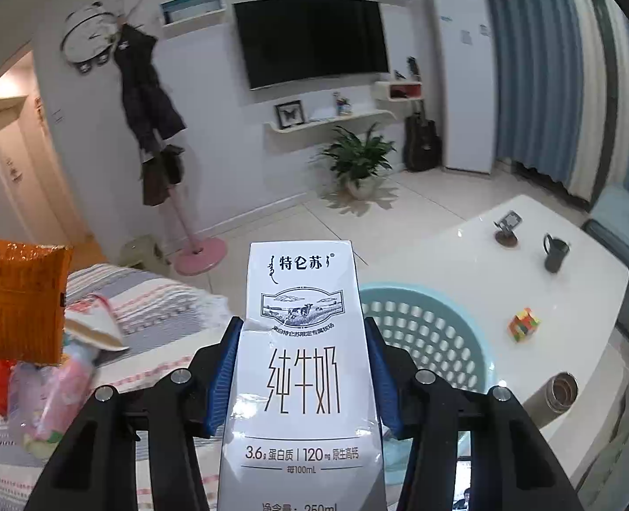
What depth does the camera see pixel (x=366, y=235) at?
1. 1.598 m
2. 0.528 m
3. 2.780 m
4. 0.918 m
1
Assess if the pale blue perforated basket @ (x=459, y=326) is at a larger distance from the camera than the white milk carton @ (x=300, y=370).
1. No
2. Yes
2
What distance separates pixel (x=517, y=158) from the camera?
1. 1.166 m
2. 1.866 m
2
What's the depth to pixel (x=246, y=161)?
1. 1.704 m
2. 0.879 m
1
Estimate the camera's range to pixel (x=309, y=459).
1. 0.111 m
2. 0.176 m
3. 0.070 m
4. 0.280 m
3
